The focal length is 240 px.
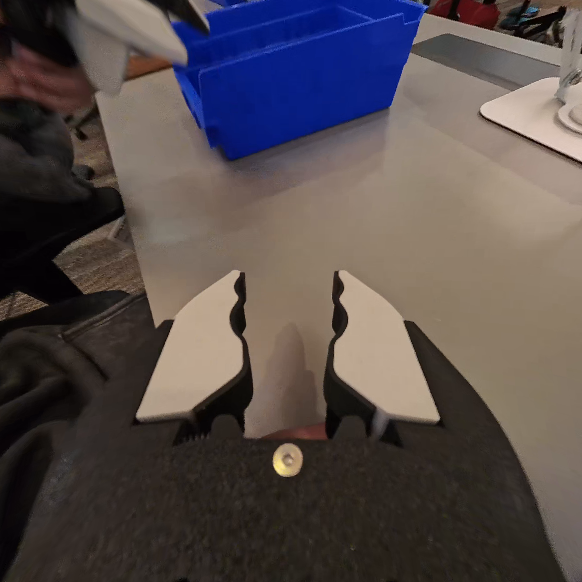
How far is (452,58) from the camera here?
1.455 feet

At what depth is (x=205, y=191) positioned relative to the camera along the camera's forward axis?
314mm

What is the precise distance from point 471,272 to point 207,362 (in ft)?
0.789

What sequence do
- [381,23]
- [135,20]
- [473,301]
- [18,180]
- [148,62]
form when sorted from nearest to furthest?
[135,20] < [473,301] < [18,180] < [381,23] < [148,62]

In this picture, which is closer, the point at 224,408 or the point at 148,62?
the point at 224,408

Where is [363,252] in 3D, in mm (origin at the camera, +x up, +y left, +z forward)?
(38, -72, 242)

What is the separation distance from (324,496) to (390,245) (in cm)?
23.6

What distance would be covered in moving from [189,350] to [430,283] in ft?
0.696

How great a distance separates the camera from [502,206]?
0.837ft

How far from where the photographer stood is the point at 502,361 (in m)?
0.179

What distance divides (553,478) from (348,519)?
192 mm

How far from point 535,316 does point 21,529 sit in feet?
1.341

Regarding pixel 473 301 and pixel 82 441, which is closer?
pixel 82 441

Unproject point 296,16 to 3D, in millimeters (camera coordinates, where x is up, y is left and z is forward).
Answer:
(439, -9, 390)

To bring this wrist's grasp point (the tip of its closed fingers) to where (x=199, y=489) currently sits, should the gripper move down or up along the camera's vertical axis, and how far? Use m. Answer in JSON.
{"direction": "down", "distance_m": 0.046}

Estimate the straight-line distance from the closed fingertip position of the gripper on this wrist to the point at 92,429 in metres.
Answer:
0.106

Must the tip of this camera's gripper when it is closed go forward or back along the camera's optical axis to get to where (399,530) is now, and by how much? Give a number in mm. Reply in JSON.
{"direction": "back", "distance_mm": 103}

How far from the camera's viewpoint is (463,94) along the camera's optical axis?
0.376 m

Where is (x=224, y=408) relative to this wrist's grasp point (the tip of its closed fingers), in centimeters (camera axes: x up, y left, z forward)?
(-4.3, 1.8, -7.5)

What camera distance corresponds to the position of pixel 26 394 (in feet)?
0.702

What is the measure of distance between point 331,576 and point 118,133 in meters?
0.568

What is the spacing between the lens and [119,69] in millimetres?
161

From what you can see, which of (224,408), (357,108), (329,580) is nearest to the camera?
(329,580)

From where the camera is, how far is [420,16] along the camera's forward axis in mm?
289

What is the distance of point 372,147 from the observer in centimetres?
33.0

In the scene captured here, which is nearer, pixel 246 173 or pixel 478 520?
pixel 478 520

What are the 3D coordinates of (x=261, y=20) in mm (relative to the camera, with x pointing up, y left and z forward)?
(422, 46, 380)
